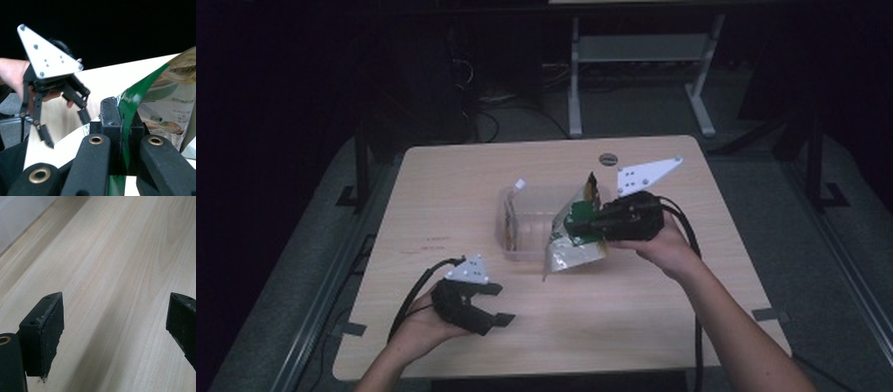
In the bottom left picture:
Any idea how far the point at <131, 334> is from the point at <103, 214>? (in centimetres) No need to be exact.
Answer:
15 cm
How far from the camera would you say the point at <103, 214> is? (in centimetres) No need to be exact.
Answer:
22 cm
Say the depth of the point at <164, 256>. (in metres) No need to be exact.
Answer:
0.20 m
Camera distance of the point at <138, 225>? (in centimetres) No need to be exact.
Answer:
22 cm
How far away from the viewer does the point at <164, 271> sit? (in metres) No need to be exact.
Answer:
0.19 m
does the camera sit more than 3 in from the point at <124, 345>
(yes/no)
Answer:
yes
